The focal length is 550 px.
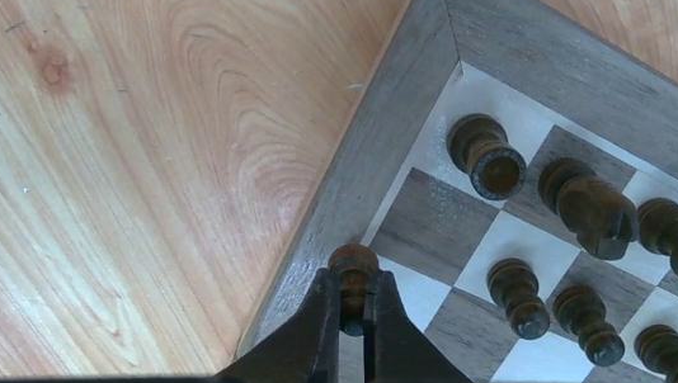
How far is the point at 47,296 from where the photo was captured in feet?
0.69

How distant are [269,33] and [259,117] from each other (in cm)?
2.7

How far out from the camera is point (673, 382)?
15.9 centimetres

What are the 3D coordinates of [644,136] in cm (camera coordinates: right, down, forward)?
(8.9, -1.6, 15.3)

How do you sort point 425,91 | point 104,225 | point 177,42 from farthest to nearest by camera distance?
point 104,225
point 177,42
point 425,91

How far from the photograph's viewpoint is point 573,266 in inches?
6.64

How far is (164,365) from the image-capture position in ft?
0.72

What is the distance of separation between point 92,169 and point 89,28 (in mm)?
46

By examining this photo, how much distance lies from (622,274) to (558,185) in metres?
0.04

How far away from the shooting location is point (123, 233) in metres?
0.20

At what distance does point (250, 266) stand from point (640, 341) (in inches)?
5.48

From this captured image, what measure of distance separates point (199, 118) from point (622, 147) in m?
0.13

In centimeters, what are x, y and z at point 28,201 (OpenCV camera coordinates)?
(-10.7, 0.3, 19.7)

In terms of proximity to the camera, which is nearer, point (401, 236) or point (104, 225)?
point (401, 236)

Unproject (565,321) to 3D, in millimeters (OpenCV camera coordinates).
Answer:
(72, 42, 168)

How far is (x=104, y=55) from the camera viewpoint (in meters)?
0.18

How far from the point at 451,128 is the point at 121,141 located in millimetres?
109

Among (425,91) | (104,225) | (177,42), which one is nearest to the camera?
(425,91)

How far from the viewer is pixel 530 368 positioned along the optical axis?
18.3 cm

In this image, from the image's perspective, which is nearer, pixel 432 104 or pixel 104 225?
pixel 432 104

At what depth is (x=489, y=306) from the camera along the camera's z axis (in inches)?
6.90

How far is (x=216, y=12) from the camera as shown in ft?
0.56
